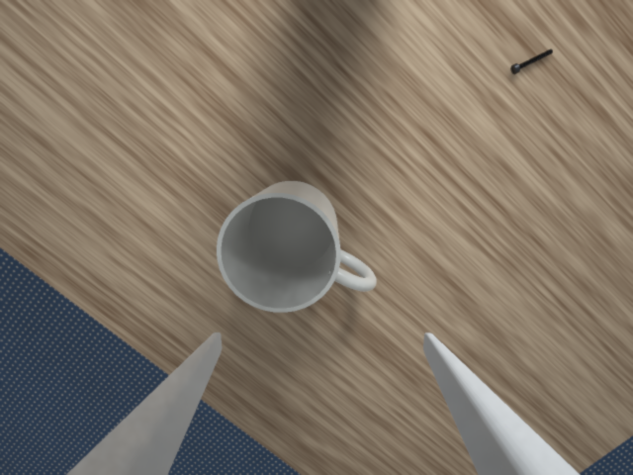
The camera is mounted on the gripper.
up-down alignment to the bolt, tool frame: 13.2 cm up
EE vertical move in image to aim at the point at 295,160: up
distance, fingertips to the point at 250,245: 18.8 cm
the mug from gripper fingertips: 19.1 cm
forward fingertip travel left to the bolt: 18.1 cm
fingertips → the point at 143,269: 26.1 cm
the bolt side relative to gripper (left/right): right
